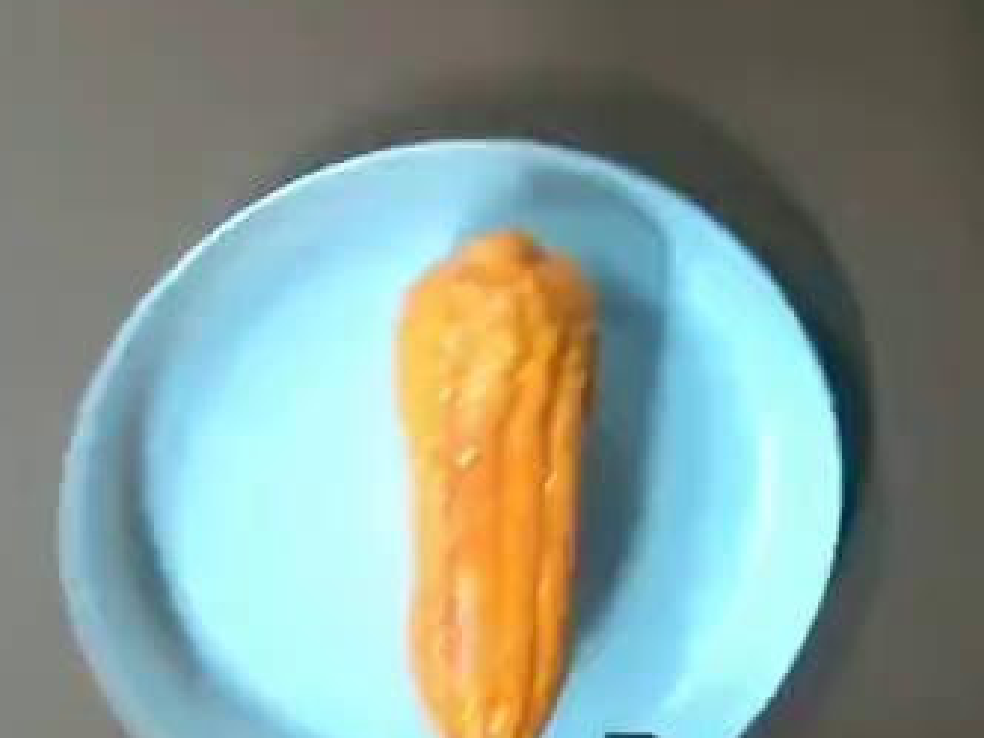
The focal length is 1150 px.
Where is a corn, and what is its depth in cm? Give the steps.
Location: (493, 490)
Opposite edges: (413, 503), (579, 503)
Apparent span = 579 - 413 = 166 px
Actual span ≈ 3.6 cm
Depth = focal length * actual span / apparent span = 1150 * 3.6 / 166 = 24.9 cm
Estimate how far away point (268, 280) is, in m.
0.27
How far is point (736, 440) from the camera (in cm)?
28.5
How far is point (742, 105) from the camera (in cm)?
26.9
